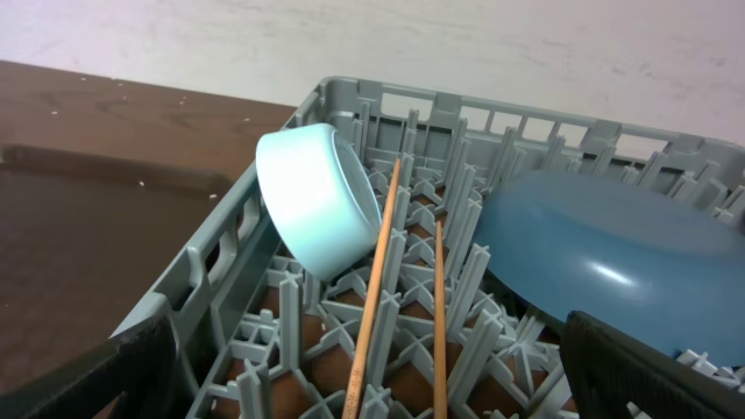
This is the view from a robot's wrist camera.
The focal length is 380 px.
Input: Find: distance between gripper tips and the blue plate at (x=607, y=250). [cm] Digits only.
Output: 19
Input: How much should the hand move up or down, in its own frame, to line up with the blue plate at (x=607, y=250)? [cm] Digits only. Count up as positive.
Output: -4
